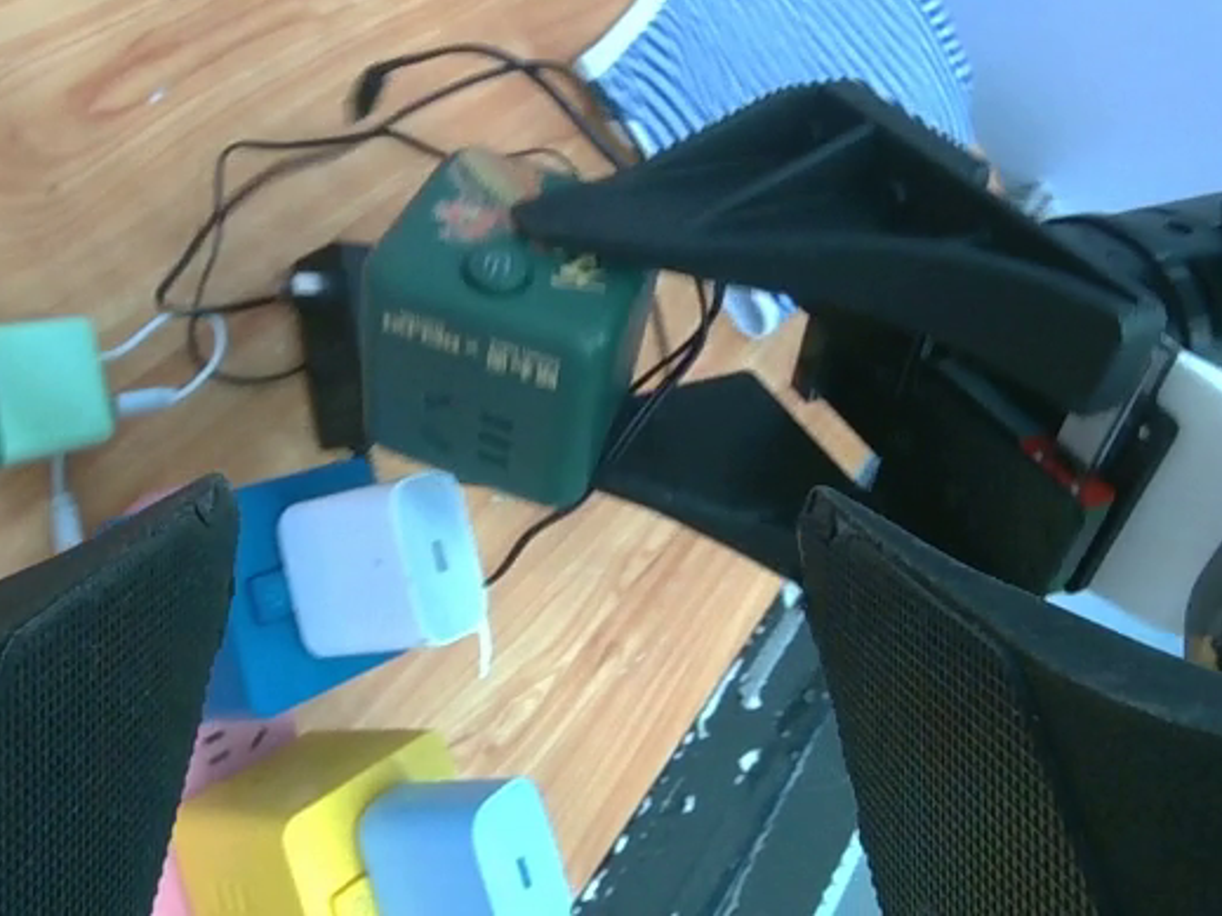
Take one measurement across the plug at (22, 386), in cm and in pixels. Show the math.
True span: about 4.2 cm
Opposite edges: (10, 323), (38, 459)
Span in pixels = sqrt((38 - 10)^2 + (459 - 323)^2) = 139 px
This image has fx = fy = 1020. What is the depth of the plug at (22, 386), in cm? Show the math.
Depth = focal length * true span / span in pixels = 1020 * 4.2 / 139 = 30.8 cm
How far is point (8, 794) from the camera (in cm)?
8.4
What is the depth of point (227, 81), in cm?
39.1
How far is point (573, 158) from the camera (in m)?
0.493
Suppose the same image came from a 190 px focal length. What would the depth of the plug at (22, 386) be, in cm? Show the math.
Depth = focal length * true span / span in pixels = 190 * 4.2 / 139 = 5.7 cm
